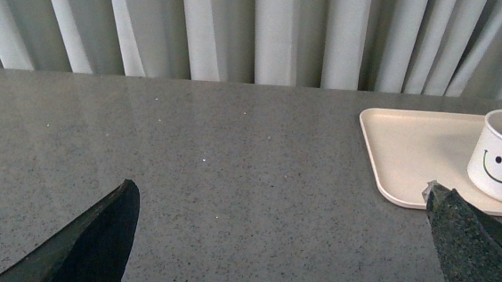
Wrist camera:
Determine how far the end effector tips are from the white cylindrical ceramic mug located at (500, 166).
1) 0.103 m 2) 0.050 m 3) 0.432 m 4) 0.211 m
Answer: 3
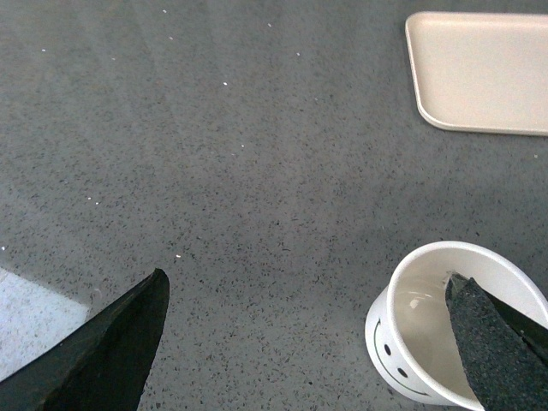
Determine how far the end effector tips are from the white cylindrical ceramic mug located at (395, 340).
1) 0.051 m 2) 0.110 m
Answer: 2
